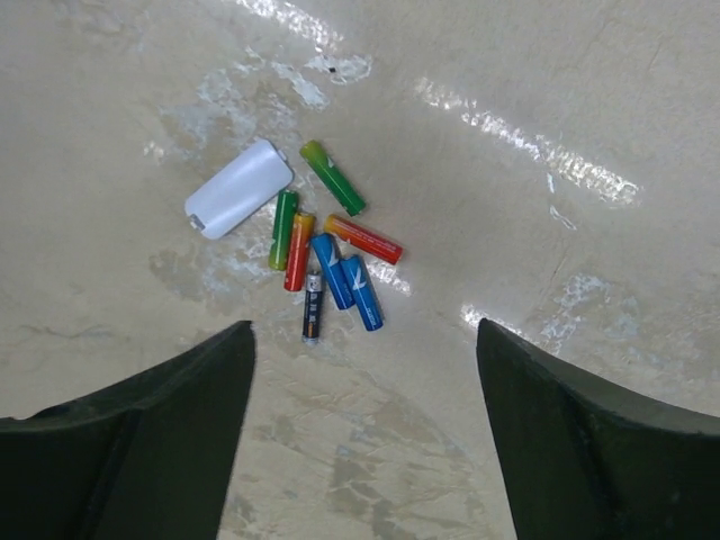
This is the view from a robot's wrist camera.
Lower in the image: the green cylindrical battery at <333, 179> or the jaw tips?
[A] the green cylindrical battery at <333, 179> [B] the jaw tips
B
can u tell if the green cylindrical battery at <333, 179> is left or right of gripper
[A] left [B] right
A
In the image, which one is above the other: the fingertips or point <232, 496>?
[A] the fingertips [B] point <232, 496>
A
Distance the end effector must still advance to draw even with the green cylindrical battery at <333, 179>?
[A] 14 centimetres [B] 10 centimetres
B
